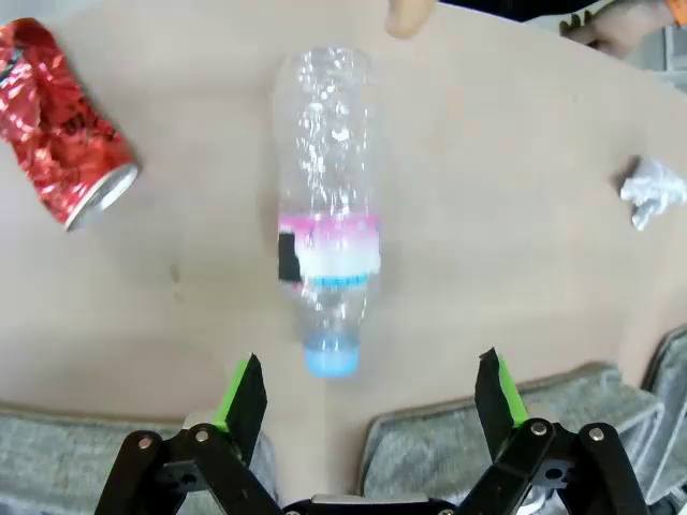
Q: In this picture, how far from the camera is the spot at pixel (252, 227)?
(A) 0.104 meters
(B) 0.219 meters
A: B
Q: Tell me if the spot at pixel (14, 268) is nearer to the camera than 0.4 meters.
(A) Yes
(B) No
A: A
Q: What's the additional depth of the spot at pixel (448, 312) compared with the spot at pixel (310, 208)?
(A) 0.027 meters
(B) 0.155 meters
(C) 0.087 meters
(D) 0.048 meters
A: C
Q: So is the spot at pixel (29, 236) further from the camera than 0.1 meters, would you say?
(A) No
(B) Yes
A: B
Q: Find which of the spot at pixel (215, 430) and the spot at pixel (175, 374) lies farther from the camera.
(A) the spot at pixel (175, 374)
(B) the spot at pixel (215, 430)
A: A
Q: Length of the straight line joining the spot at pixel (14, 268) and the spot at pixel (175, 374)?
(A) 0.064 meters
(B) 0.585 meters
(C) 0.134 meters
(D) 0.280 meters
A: C
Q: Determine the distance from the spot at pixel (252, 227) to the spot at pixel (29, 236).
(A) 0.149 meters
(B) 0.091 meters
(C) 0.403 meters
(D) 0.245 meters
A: A
